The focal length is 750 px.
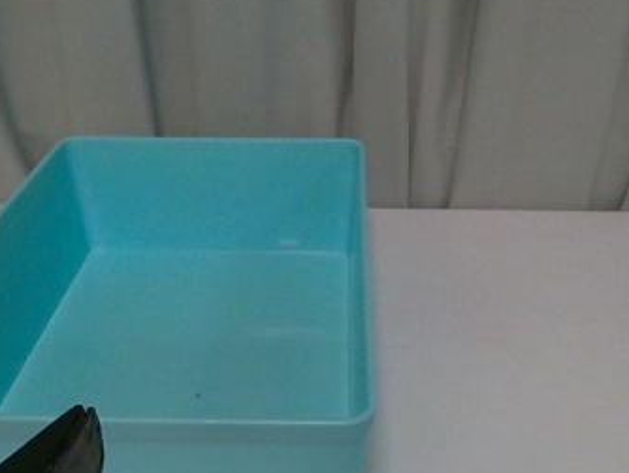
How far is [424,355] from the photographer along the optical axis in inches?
20.38

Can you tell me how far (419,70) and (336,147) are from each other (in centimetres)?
10.7

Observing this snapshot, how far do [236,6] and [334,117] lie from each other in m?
0.120

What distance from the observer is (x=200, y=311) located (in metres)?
0.554

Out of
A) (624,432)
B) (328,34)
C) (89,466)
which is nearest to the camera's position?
(89,466)

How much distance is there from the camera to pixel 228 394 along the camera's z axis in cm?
47.2

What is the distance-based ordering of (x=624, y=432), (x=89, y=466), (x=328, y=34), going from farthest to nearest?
(x=328, y=34) > (x=624, y=432) > (x=89, y=466)

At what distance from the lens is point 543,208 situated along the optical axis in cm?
68.3

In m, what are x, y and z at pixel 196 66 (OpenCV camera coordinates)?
(-0.096, -0.138, 0.619)

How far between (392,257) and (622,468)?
271 millimetres

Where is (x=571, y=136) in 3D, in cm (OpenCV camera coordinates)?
(21.9, -8.5, 63.8)

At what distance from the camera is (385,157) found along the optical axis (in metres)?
0.649

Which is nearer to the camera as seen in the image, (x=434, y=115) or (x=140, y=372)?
(x=140, y=372)

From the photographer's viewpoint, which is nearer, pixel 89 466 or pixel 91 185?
pixel 89 466

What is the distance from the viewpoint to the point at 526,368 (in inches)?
19.84

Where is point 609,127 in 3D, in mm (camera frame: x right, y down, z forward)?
(253, -94, 642)

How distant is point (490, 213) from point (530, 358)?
7.95 inches

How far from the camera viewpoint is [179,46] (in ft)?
2.030

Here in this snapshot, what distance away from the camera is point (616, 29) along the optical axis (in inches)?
23.16

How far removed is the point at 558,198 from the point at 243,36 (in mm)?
309

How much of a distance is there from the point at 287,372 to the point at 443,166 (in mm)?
270

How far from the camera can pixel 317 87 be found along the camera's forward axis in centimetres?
61.9

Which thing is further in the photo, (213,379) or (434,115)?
(434,115)
